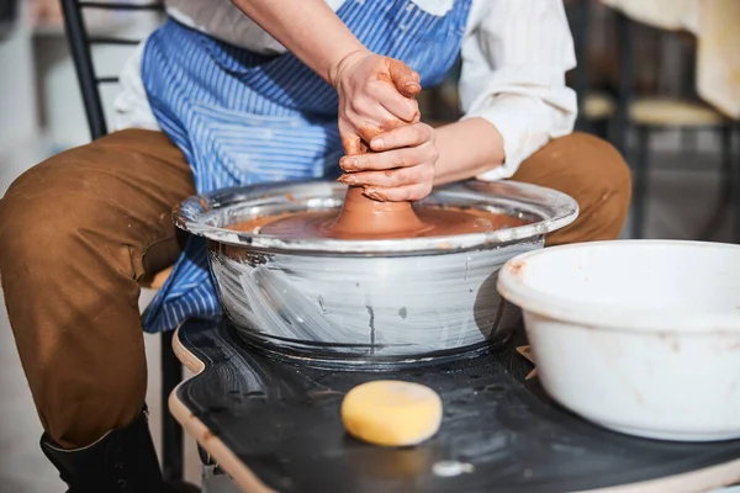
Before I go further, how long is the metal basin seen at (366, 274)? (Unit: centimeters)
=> Approx. 35.1 cm.
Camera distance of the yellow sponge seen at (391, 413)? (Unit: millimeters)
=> Approx. 1125 mm.
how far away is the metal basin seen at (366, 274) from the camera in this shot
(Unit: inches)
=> Approx. 48.5 in.
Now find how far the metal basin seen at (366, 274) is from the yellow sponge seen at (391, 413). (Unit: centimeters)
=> Approx. 16.0 cm.
